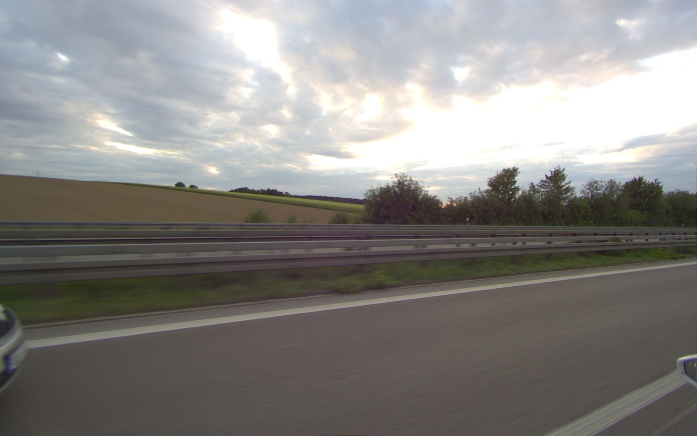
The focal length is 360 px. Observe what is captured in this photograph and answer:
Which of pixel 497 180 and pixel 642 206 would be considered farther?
pixel 642 206

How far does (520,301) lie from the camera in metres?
6.53

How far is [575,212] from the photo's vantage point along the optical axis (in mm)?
49972

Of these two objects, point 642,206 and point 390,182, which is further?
point 642,206

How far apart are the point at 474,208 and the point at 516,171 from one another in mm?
9491

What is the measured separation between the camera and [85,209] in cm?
5059

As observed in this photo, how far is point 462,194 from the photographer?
3912 cm

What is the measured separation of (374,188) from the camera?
3466 cm

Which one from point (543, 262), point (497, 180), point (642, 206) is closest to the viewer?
point (543, 262)

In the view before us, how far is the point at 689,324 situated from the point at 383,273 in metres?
5.08

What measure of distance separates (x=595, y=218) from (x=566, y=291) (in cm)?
5758

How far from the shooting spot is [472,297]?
682 cm

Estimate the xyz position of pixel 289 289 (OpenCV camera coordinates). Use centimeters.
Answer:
(-116, 125, 680)

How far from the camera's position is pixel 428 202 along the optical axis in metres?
36.5

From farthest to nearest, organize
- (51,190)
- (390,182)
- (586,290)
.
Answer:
1. (51,190)
2. (390,182)
3. (586,290)

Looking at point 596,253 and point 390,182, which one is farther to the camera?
point 390,182

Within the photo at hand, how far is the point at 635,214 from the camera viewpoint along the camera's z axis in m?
59.2

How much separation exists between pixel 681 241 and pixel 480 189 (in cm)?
2309

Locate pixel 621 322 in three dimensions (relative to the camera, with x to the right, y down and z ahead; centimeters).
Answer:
(404, 147, 535)

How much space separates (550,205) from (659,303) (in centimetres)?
4535

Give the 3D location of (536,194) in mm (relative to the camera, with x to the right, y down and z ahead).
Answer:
(23490, -3171, 45442)

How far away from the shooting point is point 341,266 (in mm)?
8536

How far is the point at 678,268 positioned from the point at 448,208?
2660 cm
